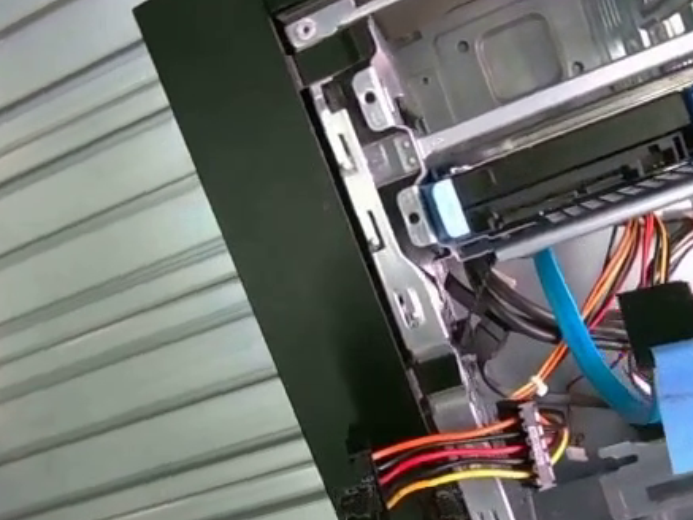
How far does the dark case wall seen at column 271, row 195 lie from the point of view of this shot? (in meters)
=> 0.170 m
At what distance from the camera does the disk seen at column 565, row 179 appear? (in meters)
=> 0.175 m
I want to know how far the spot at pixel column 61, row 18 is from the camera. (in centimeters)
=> 35.9 cm
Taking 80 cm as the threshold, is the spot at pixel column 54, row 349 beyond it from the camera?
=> no
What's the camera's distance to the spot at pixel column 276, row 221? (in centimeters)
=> 17.1 cm
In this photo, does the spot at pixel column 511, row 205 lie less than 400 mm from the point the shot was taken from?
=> yes
